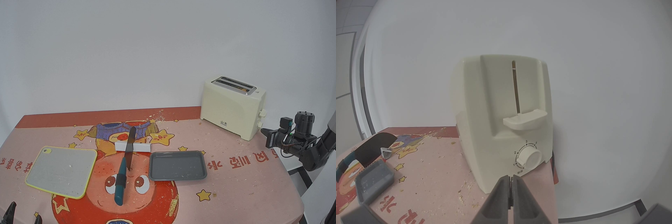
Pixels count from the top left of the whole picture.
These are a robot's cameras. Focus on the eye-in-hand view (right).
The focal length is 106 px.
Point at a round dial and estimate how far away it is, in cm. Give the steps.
Pixel: (528, 157)
Opposite edges: (522, 166), (536, 148)
Size in pixels = √((536 - 522)² + (166 - 148)²) = 23 px
Actual size ≈ 2.7 cm
Depth = focal length · actual size / size in pixels = 106 · 2.7 / 23 = 12.4 cm
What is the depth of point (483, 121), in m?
0.10
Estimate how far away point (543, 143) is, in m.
0.15
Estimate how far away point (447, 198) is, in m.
0.11
